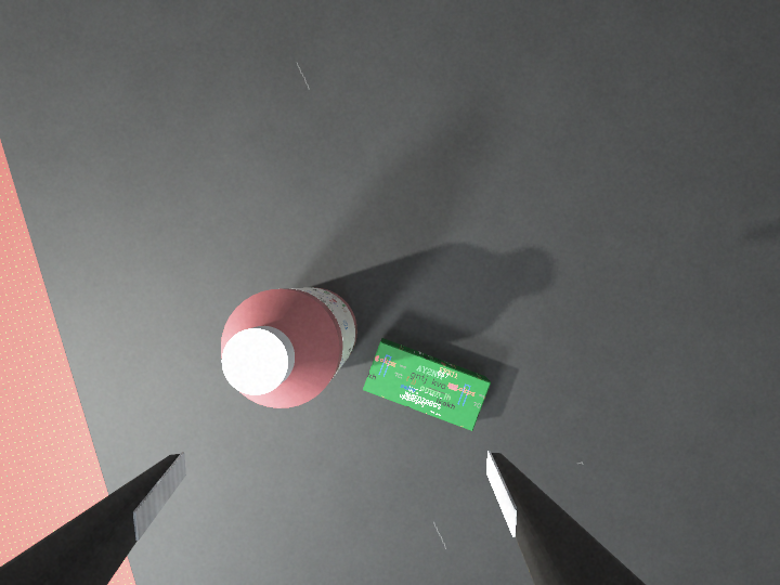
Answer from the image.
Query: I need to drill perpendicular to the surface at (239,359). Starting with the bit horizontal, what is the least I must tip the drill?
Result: 90 degrees
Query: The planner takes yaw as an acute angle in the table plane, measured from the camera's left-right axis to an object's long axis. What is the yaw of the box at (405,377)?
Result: 20 degrees
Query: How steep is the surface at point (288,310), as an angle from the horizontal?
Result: 55 degrees
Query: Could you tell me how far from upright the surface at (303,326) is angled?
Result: 35 degrees
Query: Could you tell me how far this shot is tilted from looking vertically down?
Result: 2 degrees
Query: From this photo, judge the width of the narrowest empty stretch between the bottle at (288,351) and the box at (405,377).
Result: 0.017 meters
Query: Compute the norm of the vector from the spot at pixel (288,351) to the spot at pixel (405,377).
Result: 0.128 meters
